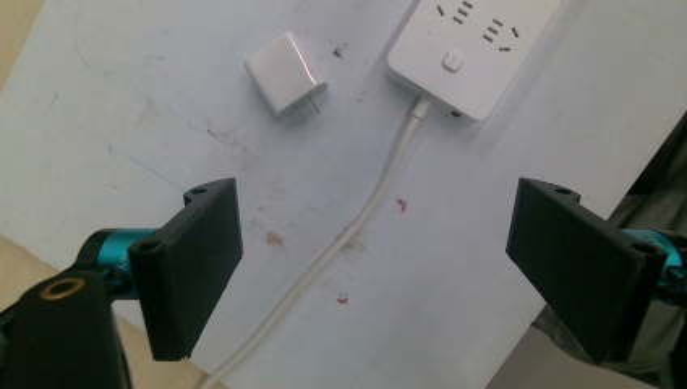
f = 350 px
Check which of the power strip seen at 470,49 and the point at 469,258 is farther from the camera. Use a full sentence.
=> Of the power strip seen at 470,49 and the point at 469,258, the more distant from the viewpoint is the point at 469,258.
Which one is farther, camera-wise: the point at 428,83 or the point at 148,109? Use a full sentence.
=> Looking at the point at 428,83 and the point at 148,109, the one further back is the point at 148,109.
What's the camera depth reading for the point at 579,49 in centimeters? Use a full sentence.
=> The point at 579,49 has a depth from the camera of 27.4 cm.
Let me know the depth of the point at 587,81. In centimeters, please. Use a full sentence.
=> The estimated depth of the point at 587,81 from the camera is 27.5 cm.
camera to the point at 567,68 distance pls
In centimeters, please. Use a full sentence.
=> Along the camera's viewing axis, the point at 567,68 is 27.5 cm out.
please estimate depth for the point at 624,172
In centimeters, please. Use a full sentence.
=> The z-distance from the camera to the point at 624,172 is 27.7 cm.
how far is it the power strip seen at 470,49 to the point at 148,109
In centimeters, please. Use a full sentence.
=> The distance separating the power strip seen at 470,49 and the point at 148,109 is roughly 26.8 cm.
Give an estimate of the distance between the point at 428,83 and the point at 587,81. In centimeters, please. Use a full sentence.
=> The point at 428,83 and the point at 587,81 sit about 13.2 cm from each other.
